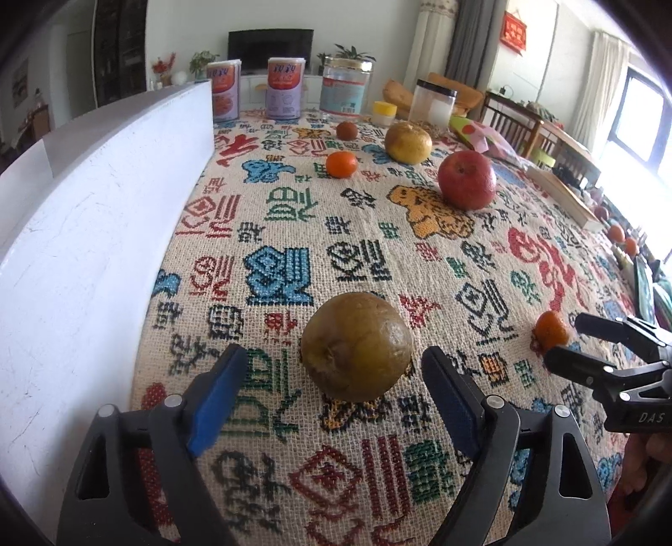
Find the depth of the yellow-green citrus located at x=408, y=142. 0.286 metres.
What's the camera depth reading for the brown-green round fruit located at x=357, y=345? 0.094 metres.
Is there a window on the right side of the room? Yes, there is.
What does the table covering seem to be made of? It seems to be made of a coarse woven fabric.
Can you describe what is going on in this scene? A gripper with two dark jaws is reaching over a table covered by a patterned cloth, with a round fruit between its jaws. More fruit, cans and jars sit further back on the table. Behind them is a bright room with curtains, a window and a dark screen.
